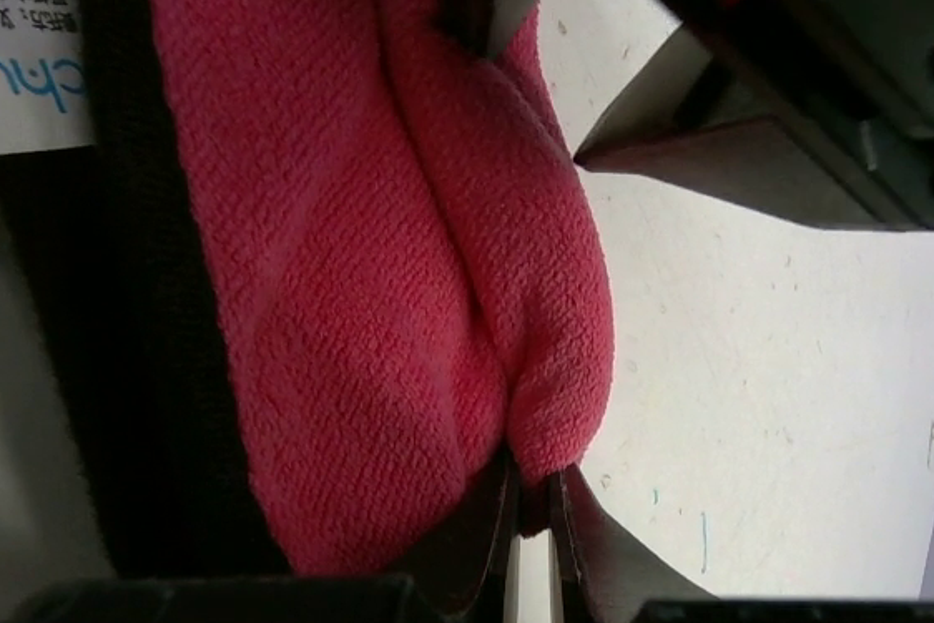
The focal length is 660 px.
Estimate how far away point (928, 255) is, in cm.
53.2
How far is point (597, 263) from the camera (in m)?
0.130
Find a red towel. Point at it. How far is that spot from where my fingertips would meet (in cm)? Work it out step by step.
Where the fingertips would meet: at (534, 471), depth ≈ 14.9 cm
Red towel: at (363, 233), depth ≈ 11.2 cm
Ahead = object depth - fingertip depth = 11.2 - 14.9 = -3.7 cm
Right of the fingertips ≈ -2.9 cm
Down from the fingertips ≈ -4.5 cm
Straight-line distance = sqrt(ahead^2 + right^2 + down^2) = sqrt((-3.7)^2 + (-2.9)^2 + (-4.5)^2) = 6.5 cm
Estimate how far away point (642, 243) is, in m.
0.199
